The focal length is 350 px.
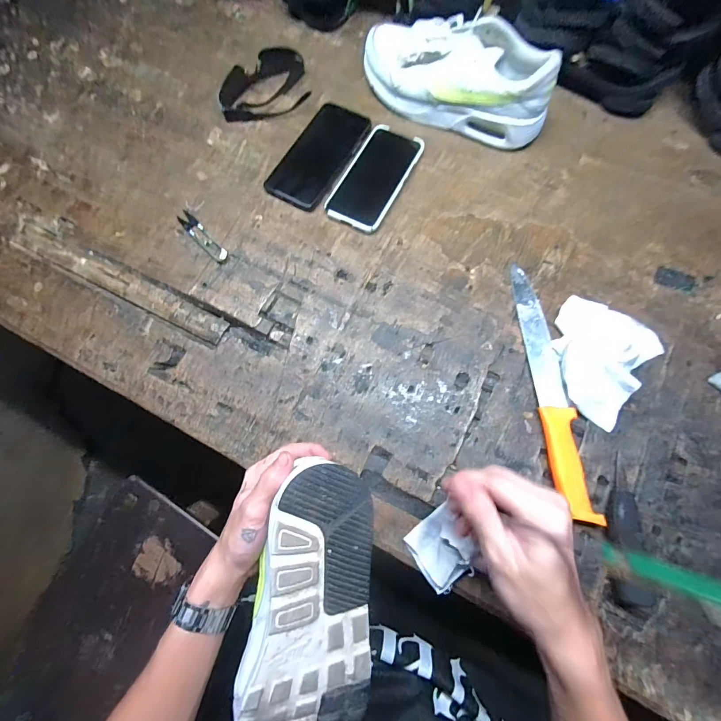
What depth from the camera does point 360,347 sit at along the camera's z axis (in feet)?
1.35

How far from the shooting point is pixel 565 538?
227mm

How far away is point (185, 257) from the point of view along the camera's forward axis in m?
0.46

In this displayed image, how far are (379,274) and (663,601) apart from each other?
1.423 feet

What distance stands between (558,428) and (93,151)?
2.395ft

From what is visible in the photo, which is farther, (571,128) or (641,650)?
(571,128)

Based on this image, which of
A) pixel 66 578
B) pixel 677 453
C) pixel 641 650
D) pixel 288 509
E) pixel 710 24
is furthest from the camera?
pixel 66 578

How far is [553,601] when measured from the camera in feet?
0.74

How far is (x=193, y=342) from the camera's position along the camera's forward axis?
0.42 m

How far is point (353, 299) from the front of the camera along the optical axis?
432 millimetres

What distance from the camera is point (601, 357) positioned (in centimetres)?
38.3

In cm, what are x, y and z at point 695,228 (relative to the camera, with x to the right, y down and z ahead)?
(42.7, -16.9, 44.6)

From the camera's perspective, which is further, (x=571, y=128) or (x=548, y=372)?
(x=571, y=128)

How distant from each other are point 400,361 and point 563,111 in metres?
0.44

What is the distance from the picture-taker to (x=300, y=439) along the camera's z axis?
0.38 meters

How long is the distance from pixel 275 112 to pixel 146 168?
20.5 centimetres

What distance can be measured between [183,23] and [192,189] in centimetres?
34.9

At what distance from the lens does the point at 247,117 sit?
0.52 metres

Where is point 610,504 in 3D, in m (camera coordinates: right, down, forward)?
(0.249, 0.144, 0.349)

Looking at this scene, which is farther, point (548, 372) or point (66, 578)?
point (66, 578)

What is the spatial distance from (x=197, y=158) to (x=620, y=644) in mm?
753

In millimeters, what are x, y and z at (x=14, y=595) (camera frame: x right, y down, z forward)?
(-1039, 707, 1050)

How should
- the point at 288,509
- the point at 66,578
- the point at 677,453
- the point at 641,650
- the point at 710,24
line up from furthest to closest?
the point at 66,578 → the point at 710,24 → the point at 677,453 → the point at 641,650 → the point at 288,509
